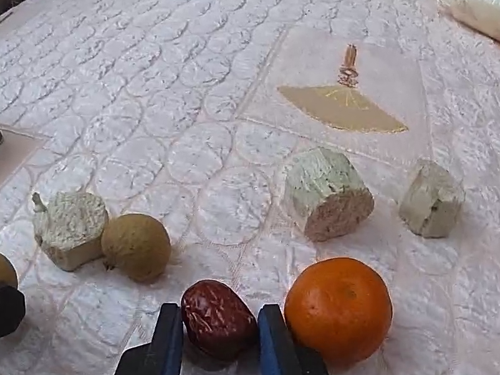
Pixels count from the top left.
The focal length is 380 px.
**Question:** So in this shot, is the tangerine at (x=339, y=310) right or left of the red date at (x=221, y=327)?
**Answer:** right

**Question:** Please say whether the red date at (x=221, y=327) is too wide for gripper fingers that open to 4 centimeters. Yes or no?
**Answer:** no

